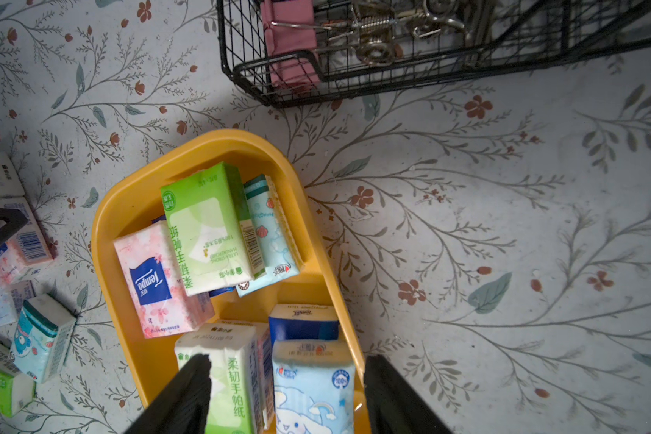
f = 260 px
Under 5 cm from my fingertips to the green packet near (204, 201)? no
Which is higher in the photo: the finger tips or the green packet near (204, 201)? the green packet near (204, 201)
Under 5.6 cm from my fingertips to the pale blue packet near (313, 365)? no
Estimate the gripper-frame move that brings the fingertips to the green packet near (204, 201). 5.7 cm to the left, then 2.5 cm up, then 9.1 cm forward
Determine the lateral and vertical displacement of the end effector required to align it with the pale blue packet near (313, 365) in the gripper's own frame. 1.3 cm to the right, then 5.8 cm down
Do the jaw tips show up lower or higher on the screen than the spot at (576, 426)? higher
